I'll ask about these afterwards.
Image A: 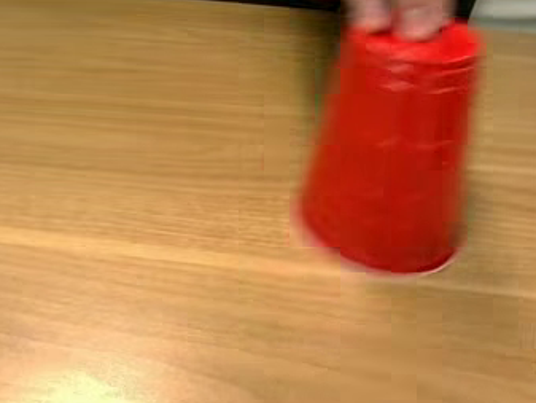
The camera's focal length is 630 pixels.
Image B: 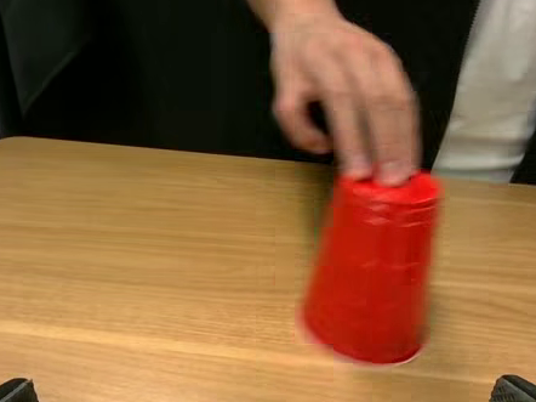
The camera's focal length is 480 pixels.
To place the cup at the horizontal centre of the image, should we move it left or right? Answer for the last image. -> left
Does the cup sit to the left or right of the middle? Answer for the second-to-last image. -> right
